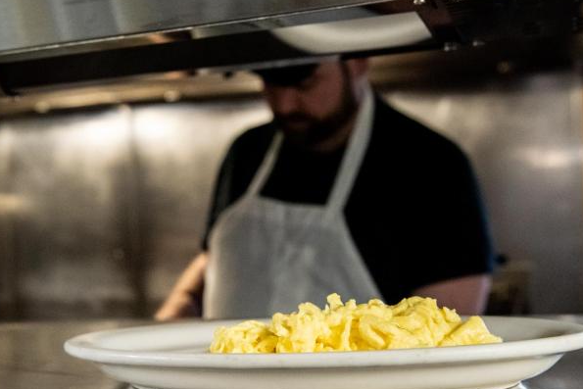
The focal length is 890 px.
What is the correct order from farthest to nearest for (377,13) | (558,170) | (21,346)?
(558,170) → (21,346) → (377,13)

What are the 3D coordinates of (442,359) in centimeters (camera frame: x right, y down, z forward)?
(10, 11, 60)

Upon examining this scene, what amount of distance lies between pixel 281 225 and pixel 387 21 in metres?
0.95

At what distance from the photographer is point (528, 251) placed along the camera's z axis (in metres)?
3.57

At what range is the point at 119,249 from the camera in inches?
154

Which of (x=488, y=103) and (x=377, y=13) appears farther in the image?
(x=488, y=103)

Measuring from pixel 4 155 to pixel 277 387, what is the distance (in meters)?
3.67

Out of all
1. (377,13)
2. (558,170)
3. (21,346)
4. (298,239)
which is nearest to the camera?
(377,13)

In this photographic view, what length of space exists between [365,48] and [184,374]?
2.19 feet

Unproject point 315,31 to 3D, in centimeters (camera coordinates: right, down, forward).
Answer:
(3, -21, 114)

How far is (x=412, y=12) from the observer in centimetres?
92

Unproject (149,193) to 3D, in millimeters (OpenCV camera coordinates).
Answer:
(-625, -4, 3895)

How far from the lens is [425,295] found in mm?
1816

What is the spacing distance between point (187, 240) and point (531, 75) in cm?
157

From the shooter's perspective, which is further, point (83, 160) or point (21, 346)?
point (83, 160)

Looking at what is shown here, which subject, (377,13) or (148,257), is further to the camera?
(148,257)

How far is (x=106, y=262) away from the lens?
392 cm

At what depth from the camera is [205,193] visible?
383cm

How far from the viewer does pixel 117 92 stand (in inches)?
143

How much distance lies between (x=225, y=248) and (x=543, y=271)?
188 centimetres

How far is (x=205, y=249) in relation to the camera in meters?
2.19

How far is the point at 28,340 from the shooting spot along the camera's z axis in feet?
4.04

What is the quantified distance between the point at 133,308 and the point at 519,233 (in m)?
1.66
